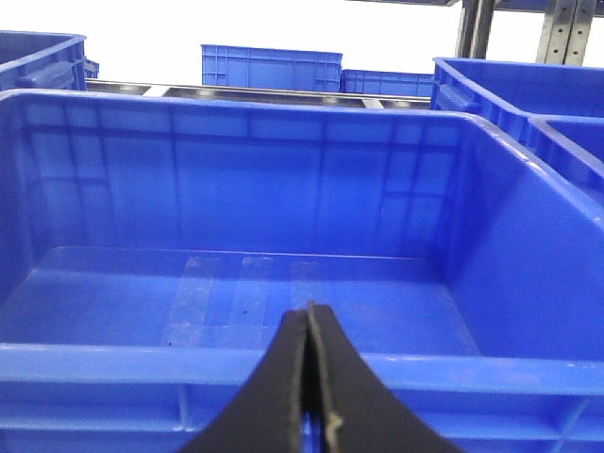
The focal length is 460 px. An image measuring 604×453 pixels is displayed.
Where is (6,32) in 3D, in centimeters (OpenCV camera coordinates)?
(-42.1, -25.9, 65.3)

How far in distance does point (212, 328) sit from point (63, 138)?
0.703 feet

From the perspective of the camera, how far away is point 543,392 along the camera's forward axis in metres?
0.150

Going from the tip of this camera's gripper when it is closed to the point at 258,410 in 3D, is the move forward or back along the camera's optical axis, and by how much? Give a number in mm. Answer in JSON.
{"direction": "back", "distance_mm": 45}

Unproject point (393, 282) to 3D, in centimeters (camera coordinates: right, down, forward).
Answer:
(8.4, 6.3, 44.5)

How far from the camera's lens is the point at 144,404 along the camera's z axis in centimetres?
17.2

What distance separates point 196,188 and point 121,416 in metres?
0.285

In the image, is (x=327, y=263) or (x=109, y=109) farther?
(x=327, y=263)

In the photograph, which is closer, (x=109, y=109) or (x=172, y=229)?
(x=109, y=109)

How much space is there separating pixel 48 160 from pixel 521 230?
1.305 ft

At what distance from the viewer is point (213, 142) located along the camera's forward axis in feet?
1.364

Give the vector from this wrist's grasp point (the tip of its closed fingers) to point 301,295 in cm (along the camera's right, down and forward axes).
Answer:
(-0.4, 4.0, 30.3)

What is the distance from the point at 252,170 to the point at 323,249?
111 millimetres

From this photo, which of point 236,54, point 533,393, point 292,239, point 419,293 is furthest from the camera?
point 236,54

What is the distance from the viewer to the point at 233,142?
416 millimetres

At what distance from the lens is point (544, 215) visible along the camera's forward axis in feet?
0.977

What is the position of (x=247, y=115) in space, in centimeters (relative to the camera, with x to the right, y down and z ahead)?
(-5.1, -8.9, 40.5)

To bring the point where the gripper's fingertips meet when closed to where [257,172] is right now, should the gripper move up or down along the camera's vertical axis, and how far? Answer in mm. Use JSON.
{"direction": "up", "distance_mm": 74}

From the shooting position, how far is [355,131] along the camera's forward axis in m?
0.415

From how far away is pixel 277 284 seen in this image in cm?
43.3

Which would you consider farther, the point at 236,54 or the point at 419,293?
the point at 236,54

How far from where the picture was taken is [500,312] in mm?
341

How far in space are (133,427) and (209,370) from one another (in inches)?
1.97

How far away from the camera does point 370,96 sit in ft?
3.282

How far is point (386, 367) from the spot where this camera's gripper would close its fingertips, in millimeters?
49

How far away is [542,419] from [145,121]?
0.361 metres

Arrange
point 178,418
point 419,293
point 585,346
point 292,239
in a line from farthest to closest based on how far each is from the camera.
1. point 292,239
2. point 419,293
3. point 585,346
4. point 178,418
